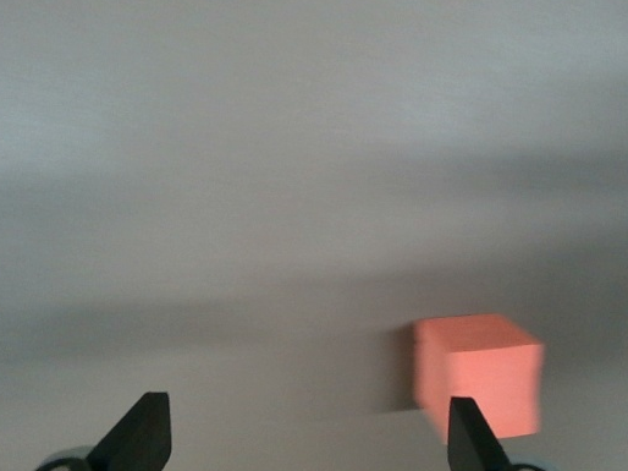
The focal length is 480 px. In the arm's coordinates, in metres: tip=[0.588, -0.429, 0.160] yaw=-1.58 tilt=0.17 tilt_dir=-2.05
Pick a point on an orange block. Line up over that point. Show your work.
Orange block: at (480, 357)
Spot straight below the gripper: (288, 299)
Gap right in the image ≈ 0.110 m
Gap up in the image ≈ -0.028 m
Image right, in the arm's axes = (cos(yaw), sin(yaw)) = (cos(-1.58), sin(-1.58)) = (-0.009, -1.000)
Image up, in the arm's axes = (-sin(yaw), cos(yaw)) = (1.000, -0.009)
Move = gap right × image right + gap up × image up = 0.110 × (-0.009, -1.000) + (-0.028) × (1.000, -0.009) = (-0.029, -0.110) m
New position = tip + move = (0.588, -0.429) + (-0.029, -0.110) = (0.559, -0.539) m
Length of the move = √((-0.029)² + (-0.110)²) = 0.114 m
Lined up before the move (within 0.02 m)? 0.114 ≥ 0.02, so no
